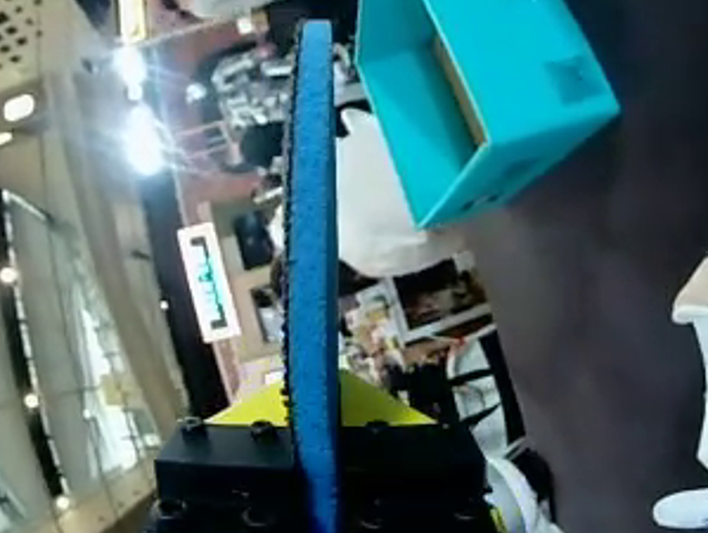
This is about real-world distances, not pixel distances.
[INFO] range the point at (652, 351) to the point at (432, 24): 2 ft.
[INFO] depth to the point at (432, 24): 2 ft.
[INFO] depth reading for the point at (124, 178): 21 ft.
